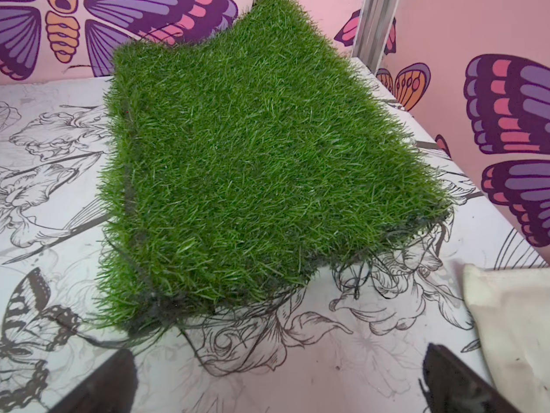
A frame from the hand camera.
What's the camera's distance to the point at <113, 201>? 0.205 m
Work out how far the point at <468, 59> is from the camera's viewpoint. 0.302 m
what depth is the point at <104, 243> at 0.216 m
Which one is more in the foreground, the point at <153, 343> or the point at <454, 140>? The point at <153, 343>
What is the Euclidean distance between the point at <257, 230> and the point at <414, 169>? 0.117 m
